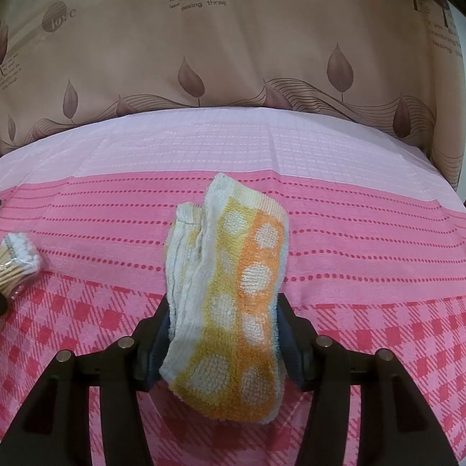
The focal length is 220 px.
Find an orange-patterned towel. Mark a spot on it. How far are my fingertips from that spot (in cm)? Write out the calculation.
Where the fingertips would meet: at (225, 304), depth ≈ 12.9 cm
Orange-patterned towel: at (227, 246), depth ≈ 10.4 cm
Ahead = object depth - fingertip depth = 10.4 - 12.9 = -2.5 cm
Right of the fingertips ≈ 0.1 cm
Down from the fingertips ≈ -3.5 cm
Distance = √(ahead² + right² + down²) = √((-2.5)² + 0.1² + (-3.5)²) = 4.3 cm
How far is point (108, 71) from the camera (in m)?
0.274
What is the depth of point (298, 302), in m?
0.121
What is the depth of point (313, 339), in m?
0.073
